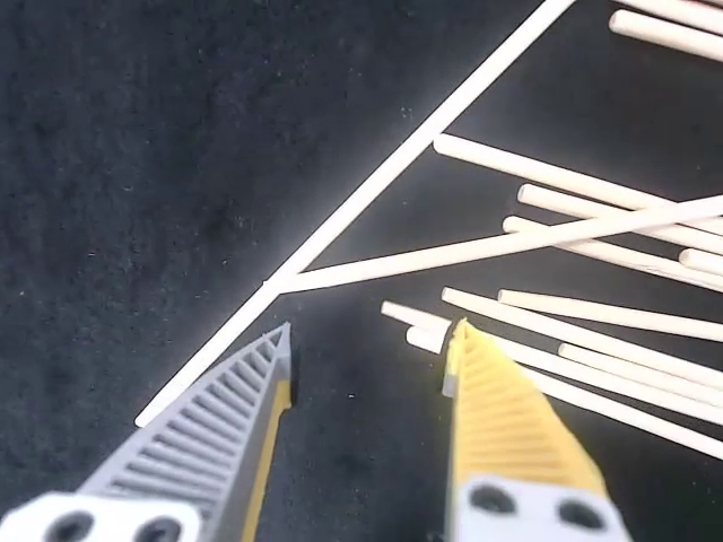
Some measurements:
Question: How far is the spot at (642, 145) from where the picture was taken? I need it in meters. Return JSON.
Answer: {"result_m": 0.153}

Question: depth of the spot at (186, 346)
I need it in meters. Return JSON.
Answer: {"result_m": 0.165}

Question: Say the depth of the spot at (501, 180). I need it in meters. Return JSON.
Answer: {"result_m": 0.155}

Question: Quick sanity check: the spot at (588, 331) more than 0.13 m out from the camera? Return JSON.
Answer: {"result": true}

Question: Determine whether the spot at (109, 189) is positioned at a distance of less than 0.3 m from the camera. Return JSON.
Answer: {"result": true}

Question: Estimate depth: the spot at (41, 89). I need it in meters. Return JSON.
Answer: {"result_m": 0.153}

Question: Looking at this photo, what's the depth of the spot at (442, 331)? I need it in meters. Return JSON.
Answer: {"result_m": 0.163}

